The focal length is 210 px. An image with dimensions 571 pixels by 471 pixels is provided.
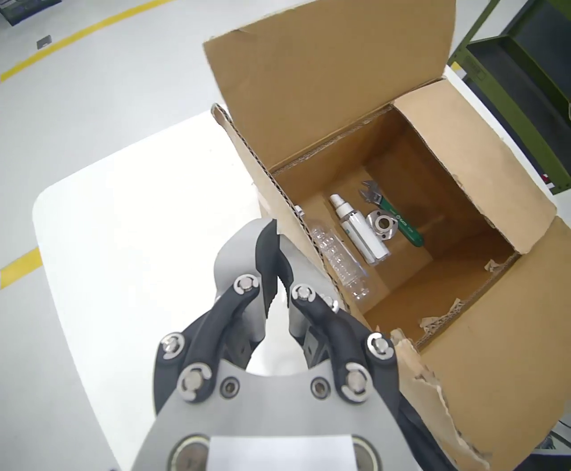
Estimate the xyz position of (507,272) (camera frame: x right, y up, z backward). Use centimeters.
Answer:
(25.2, -3.7, -21.5)

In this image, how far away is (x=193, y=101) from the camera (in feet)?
3.840

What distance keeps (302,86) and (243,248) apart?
178mm

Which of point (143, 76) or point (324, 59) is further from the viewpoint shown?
point (143, 76)

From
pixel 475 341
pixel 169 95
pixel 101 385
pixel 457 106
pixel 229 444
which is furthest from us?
pixel 169 95

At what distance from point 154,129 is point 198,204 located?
3.401 feet

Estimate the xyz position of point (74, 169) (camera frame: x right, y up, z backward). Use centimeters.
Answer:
(-106.7, 36.0, -105.0)

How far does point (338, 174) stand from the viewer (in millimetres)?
379

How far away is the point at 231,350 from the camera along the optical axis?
0.256ft

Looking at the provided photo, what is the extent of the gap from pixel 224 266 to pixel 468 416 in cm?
24.1

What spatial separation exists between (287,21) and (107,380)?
518 mm

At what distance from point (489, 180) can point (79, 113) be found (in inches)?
70.15

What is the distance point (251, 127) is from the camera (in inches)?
7.79

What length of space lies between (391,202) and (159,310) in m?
0.461

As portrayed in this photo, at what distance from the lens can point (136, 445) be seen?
0.989 feet

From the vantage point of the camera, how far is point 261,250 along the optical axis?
107 mm

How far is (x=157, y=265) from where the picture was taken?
0.366 m

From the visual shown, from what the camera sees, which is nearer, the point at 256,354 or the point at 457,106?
the point at 457,106

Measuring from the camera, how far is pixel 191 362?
6.5 cm

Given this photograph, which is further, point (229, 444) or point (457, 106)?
point (457, 106)

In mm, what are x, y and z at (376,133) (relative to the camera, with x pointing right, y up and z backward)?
(146, 156, -309)

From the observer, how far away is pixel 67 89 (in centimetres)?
117.8

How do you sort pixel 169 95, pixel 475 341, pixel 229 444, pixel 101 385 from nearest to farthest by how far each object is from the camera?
pixel 229 444
pixel 475 341
pixel 101 385
pixel 169 95
